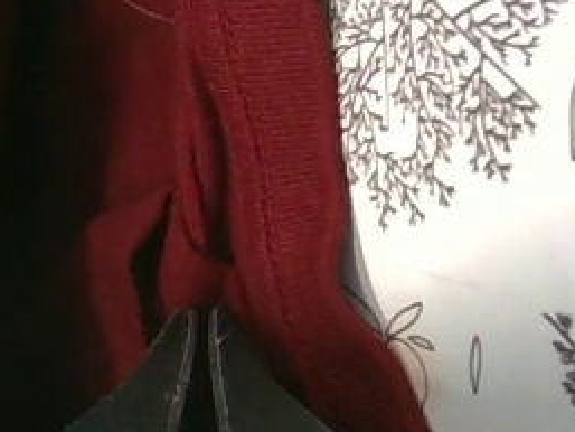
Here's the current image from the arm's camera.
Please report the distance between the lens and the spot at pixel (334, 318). 11 centimetres
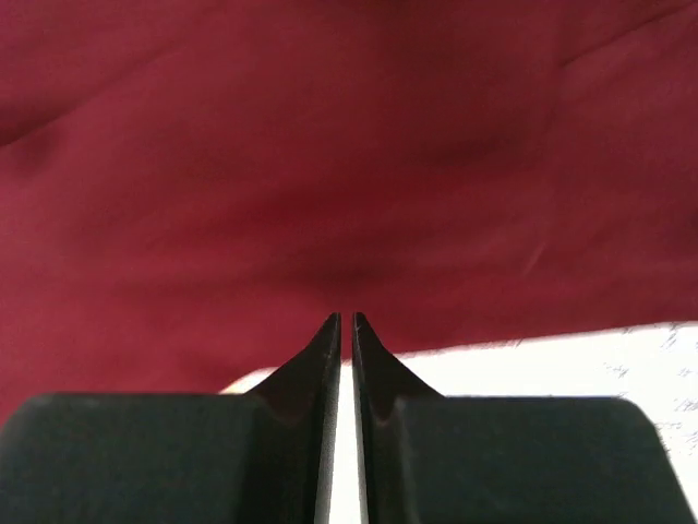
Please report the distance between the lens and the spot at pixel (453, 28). 12 centimetres
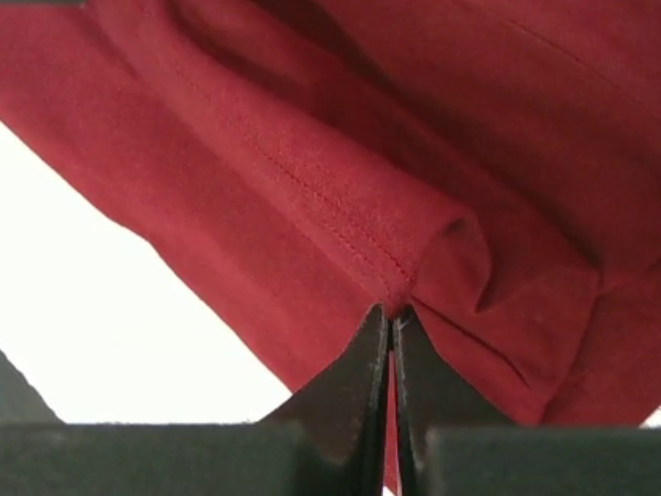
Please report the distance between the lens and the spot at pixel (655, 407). 19 centimetres
